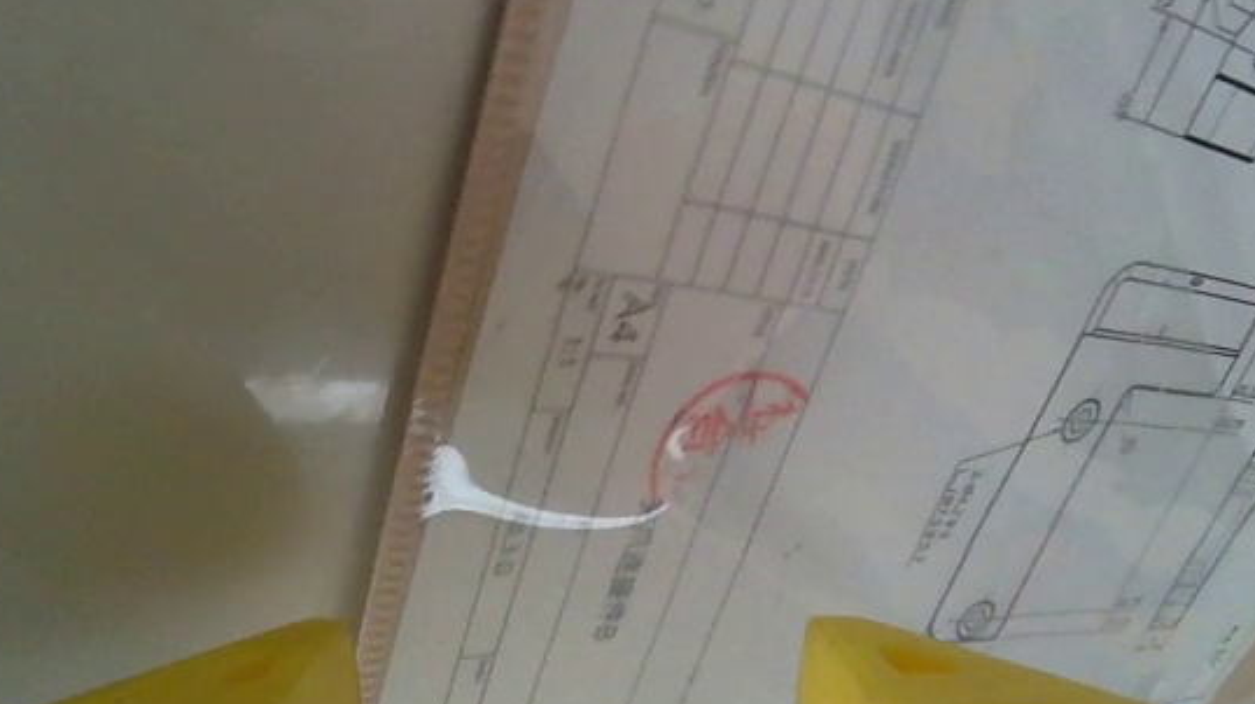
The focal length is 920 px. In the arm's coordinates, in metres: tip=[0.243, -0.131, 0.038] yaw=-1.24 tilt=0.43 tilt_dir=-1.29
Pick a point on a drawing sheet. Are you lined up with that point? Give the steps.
Drawing sheet: at (906, 255)
Going straight down, the gripper lands at: (499, 533)
Gap right in the picture ≈ 0.057 m
Gap up in the picture ≈ 0.027 m
Picture right, in the arm's axes = (cos(yaw), sin(yaw)) = (cos(-1.24), sin(-1.24)) = (0.325, -0.946)
Picture up, in the arm's axes = (-sin(yaw), cos(yaw)) = (0.946, 0.325)
Move = gap right × picture right + gap up × picture up = 0.057 × (0.325, -0.946) + 0.027 × (0.946, 0.325) = (0.044, -0.045) m
Target = tip + move = (0.243, -0.131) + (0.044, -0.045) = (0.287, -0.176) m
Length of the move = √(0.044² + (-0.045)²) = 0.063 m
Lined up (within 0.02 m)? 0.063 ≥ 0.02, so no
